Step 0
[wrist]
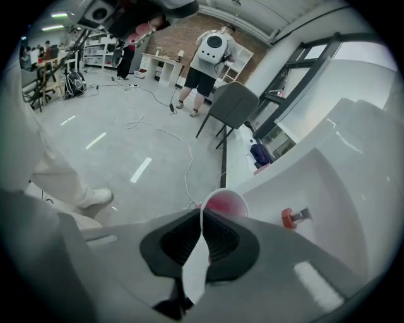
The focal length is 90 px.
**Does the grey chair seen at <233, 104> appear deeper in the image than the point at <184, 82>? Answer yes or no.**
No.

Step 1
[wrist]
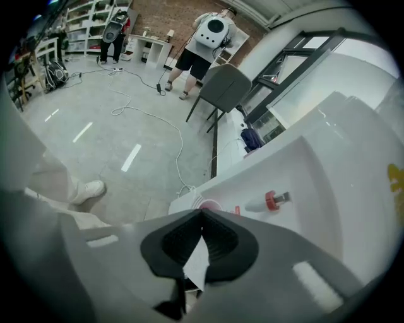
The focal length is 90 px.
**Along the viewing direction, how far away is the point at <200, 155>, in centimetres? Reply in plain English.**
The point at <200, 155> sits 104.1 cm from the camera.

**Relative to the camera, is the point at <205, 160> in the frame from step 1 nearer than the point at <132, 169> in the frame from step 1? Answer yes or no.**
No.

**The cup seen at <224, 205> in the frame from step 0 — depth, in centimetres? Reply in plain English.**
The depth at the cup seen at <224, 205> in the frame from step 0 is 12.6 cm.

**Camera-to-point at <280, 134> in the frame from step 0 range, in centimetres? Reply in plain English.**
The image puts the point at <280, 134> in the frame from step 0 at a depth of 95.9 cm.

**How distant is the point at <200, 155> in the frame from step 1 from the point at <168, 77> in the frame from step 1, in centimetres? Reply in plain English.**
distance from the point at <168, 77> in the frame from step 1 to the point at <200, 155> in the frame from step 1 is roughly 203.4 cm

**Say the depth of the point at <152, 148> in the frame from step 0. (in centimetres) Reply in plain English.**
The image puts the point at <152, 148> in the frame from step 0 at a depth of 85.2 cm.

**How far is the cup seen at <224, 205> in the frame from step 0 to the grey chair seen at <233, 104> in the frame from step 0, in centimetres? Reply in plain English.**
Between the cup seen at <224, 205> in the frame from step 0 and the grey chair seen at <233, 104> in the frame from step 0, the distance is 93.7 cm.

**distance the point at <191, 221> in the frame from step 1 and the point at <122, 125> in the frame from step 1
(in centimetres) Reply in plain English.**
The point at <191, 221> in the frame from step 1 and the point at <122, 125> in the frame from step 1 sit about 103.6 cm from each other.

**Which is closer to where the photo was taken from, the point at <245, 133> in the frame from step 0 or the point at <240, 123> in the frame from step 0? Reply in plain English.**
Between the point at <245, 133> in the frame from step 0 and the point at <240, 123> in the frame from step 0, the one closer to the camera is the point at <240, 123> in the frame from step 0.

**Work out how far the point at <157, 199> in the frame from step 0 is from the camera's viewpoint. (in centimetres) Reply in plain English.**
The estimated depth of the point at <157, 199> in the frame from step 0 from the camera is 62.5 cm.

